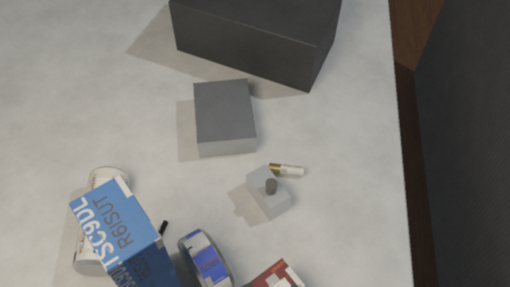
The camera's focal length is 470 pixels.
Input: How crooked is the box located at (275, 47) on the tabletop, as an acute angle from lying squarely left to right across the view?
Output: 24°.
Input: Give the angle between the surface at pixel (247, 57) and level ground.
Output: 90°.
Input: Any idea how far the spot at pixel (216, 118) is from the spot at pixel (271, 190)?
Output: 14.6 cm.
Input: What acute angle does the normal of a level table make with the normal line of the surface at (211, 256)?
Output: 12°.
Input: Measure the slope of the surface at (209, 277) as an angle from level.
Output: 38°.
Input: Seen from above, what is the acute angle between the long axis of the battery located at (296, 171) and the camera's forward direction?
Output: 83°.
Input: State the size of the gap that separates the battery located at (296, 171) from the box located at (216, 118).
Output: 2.9 cm.
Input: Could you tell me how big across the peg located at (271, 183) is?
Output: 1.6 cm.
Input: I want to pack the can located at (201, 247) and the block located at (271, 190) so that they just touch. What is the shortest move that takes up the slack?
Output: 8.9 cm.
